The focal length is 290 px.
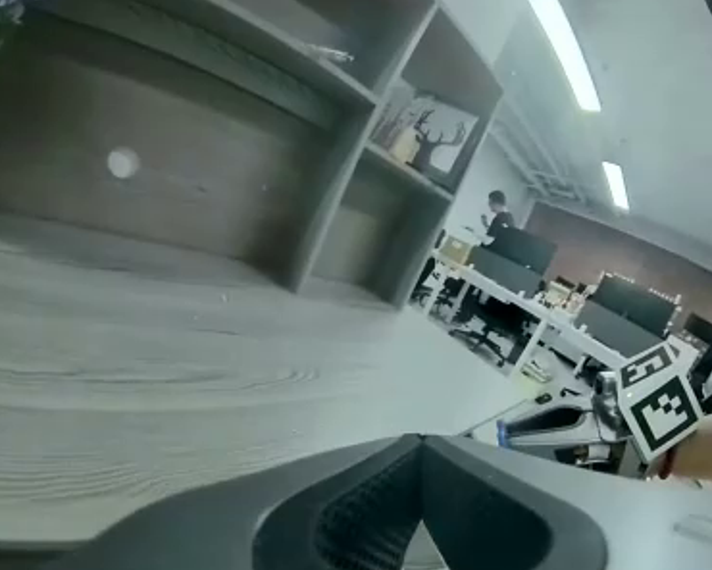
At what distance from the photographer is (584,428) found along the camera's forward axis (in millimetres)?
202

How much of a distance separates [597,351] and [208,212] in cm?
242.9

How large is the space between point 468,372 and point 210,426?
0.41 meters

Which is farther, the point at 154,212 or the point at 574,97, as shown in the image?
the point at 574,97

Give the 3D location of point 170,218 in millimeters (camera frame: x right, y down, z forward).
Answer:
(-316, -111, 465)

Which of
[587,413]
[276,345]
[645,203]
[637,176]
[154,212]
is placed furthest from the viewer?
[645,203]

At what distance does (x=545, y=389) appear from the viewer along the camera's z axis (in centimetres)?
232.3

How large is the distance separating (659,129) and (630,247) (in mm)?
2202

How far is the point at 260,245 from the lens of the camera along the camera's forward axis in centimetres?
56.7

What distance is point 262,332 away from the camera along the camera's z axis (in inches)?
13.78

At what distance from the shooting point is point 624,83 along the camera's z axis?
5.009 ft

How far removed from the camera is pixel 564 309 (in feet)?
6.85

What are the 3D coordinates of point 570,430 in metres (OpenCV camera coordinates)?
(0.200, 0.142, 0.210)

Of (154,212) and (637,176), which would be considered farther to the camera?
(637,176)

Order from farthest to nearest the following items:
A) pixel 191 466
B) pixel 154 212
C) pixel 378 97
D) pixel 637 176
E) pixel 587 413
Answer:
pixel 637 176
pixel 154 212
pixel 378 97
pixel 587 413
pixel 191 466

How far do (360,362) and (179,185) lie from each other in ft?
1.33

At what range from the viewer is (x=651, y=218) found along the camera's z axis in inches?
117.70

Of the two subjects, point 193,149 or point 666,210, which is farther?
point 666,210

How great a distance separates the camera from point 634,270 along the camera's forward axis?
307.6 centimetres

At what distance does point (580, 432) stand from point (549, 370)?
2.84 m

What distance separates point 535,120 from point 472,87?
348.2 cm

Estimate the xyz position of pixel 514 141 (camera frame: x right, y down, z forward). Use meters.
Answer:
(2.288, -2.205, 3.674)

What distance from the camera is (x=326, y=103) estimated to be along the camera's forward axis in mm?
477
